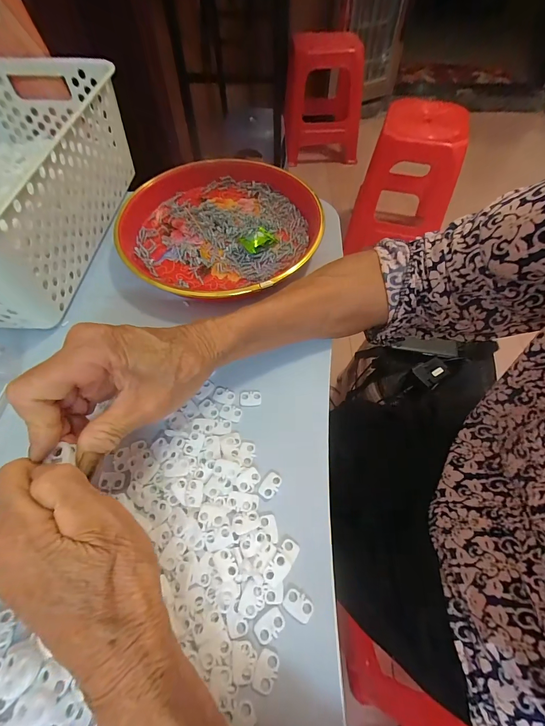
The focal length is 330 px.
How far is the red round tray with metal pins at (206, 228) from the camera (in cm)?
36.5
